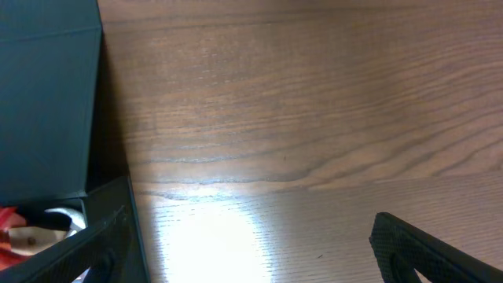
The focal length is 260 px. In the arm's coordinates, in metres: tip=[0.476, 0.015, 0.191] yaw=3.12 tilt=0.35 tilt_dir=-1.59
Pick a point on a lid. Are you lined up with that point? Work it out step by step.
Lid: pixel (49, 27)
Where the gripper would land: (249, 157)
Error right in the image ≈ -0.221 m
Error up in the image ≈ 0.142 m
Image right, in the arm's axes = (cos(yaw), sin(yaw)) = (cos(3.12), sin(3.12)) = (-1.000, 0.022)
Image up, in the arm's axes = (-sin(yaw), cos(yaw)) = (-0.022, -1.000)
Move = error right · image right + error up · image up = -0.221 · (-1.000, 0.022) + 0.142 · (-0.022, -1.000) = (0.218, -0.147) m
Goal = tip + move = (0.476, 0.015) + (0.218, -0.147) = (0.694, -0.132) m
Distance to move = √(0.218² + (-0.147)²) = 0.263 m
Lined up (within 0.02 m)? 0.263 ≥ 0.02, so no
